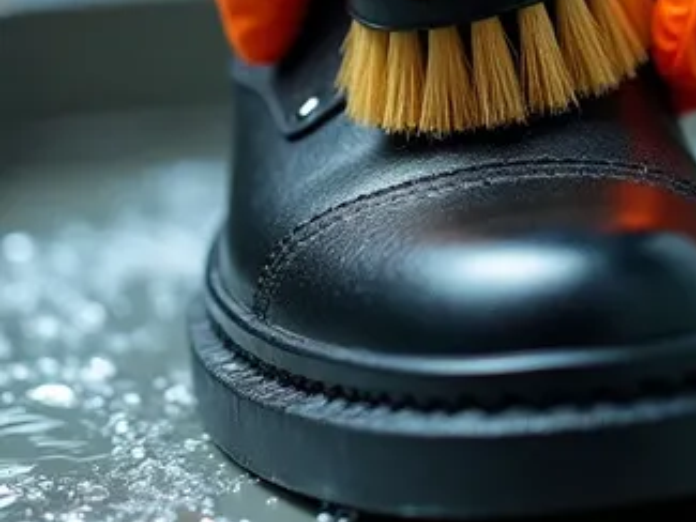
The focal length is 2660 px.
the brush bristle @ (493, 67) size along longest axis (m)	0.062
